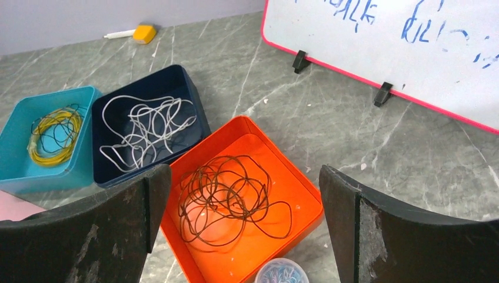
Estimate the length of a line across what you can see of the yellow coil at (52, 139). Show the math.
Actual size ≈ 13.0 cm
Edges: (44, 166), (64, 107)
Apparent size = √((64 - 44)² + (166 - 107)²) = 62 px
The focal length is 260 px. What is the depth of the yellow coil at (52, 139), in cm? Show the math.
Distance from the camera = focal length · actual size / apparent size = 260 · 13.0 / 62 = 54.5 cm
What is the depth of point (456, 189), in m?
0.326
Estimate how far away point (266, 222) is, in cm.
35.3
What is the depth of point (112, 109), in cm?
48.9
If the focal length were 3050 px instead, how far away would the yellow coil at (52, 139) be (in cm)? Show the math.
Distance from the camera = focal length · actual size / apparent size = 3050 · 13.0 / 62 = 639.5 cm
